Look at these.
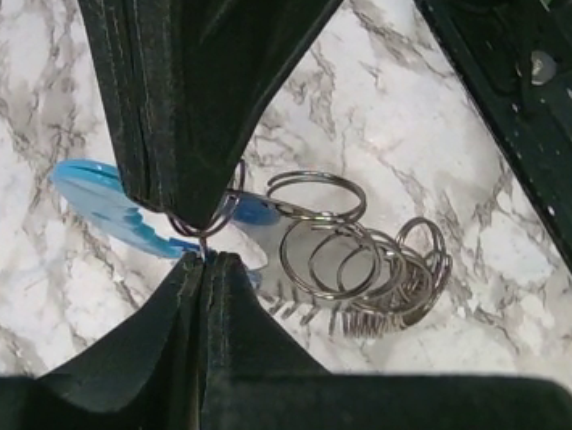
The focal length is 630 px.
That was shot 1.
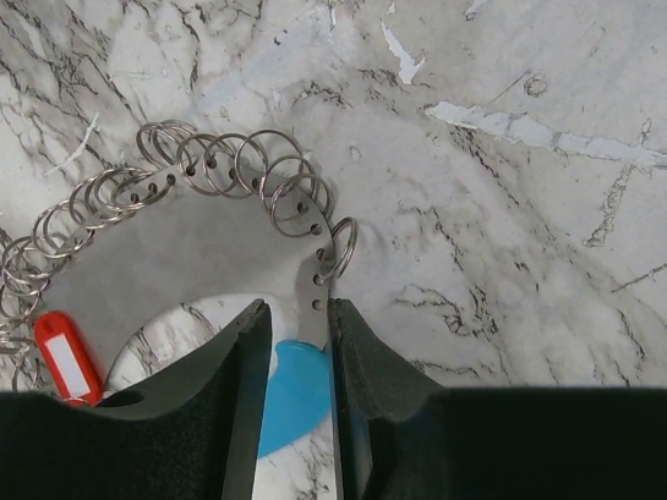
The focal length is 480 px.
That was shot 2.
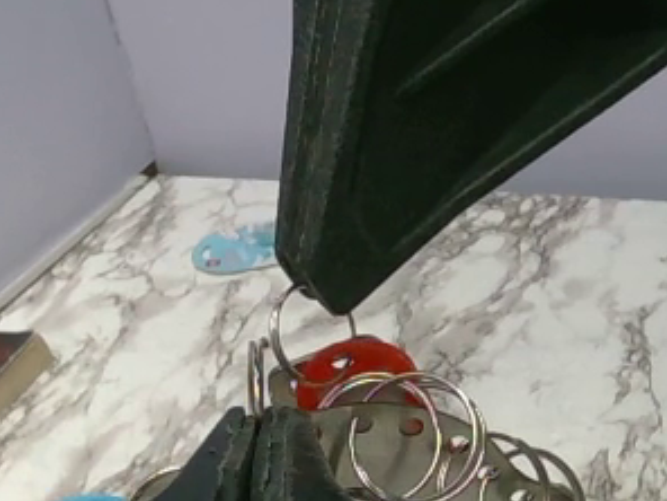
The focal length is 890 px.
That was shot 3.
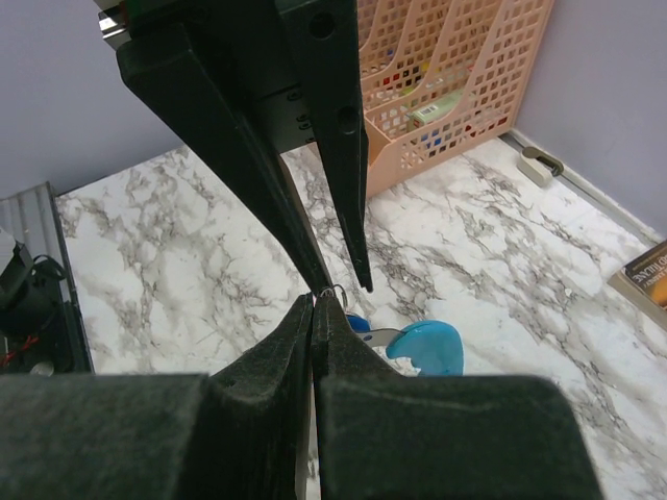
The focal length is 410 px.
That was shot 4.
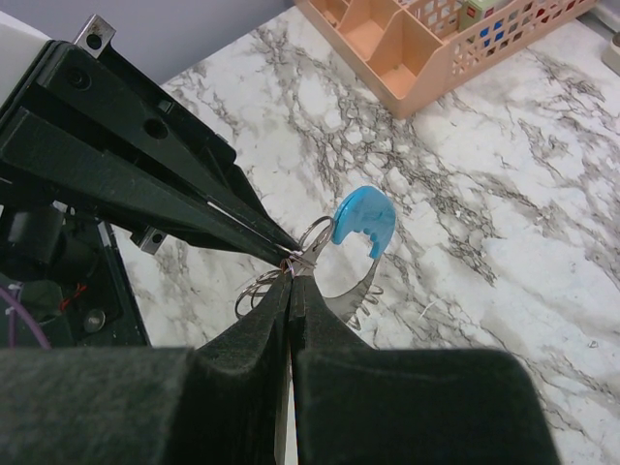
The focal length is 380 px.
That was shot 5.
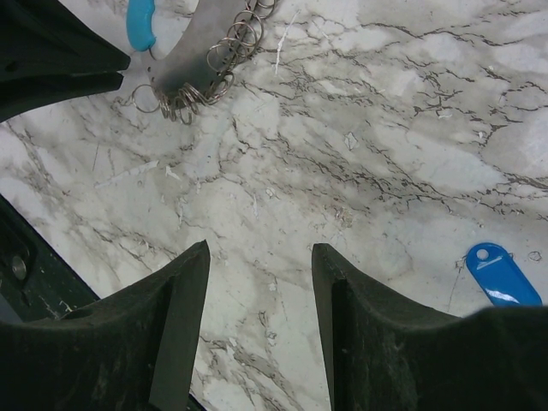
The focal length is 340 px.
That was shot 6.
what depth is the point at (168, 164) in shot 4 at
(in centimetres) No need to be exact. 73
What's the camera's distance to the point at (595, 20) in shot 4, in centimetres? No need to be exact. 52
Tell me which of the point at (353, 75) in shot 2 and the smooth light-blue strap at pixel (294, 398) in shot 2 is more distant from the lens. smooth light-blue strap at pixel (294, 398) in shot 2
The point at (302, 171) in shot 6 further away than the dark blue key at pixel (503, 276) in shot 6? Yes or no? yes
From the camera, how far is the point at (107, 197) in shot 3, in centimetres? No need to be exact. 91
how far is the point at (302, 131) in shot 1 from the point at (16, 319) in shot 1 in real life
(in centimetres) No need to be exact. 27
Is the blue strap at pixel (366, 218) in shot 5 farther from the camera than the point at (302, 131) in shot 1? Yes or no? no
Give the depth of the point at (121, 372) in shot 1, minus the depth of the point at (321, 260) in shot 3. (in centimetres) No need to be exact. -7
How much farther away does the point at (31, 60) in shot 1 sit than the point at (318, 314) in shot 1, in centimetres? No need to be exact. 8
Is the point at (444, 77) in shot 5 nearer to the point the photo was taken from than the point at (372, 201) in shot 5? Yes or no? no
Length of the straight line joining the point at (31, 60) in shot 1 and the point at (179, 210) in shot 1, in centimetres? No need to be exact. 49
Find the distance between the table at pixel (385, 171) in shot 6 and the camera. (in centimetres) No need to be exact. 21
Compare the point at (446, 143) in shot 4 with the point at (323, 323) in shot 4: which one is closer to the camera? point at (323, 323) in shot 4
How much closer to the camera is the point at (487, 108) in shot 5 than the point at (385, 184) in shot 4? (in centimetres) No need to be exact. 14
